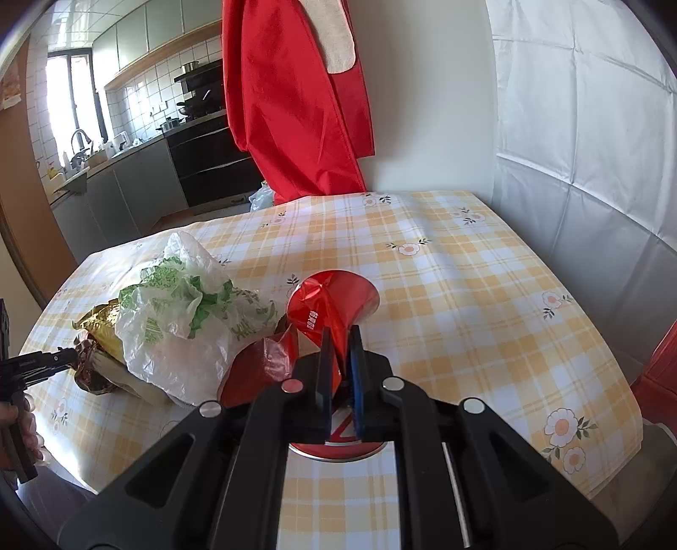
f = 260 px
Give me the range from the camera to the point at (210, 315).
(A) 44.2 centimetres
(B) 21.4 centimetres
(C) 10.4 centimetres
(B) 21.4 centimetres
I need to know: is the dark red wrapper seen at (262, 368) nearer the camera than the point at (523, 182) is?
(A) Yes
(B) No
(A) Yes
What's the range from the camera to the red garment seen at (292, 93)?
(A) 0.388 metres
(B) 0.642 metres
(A) 0.388 metres
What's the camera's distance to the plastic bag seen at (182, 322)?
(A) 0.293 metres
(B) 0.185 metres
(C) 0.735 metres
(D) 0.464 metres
(B) 0.185 metres
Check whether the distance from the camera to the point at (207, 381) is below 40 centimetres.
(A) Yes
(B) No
(A) Yes
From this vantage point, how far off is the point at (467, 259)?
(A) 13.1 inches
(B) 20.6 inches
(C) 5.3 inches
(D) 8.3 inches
(A) 13.1 inches
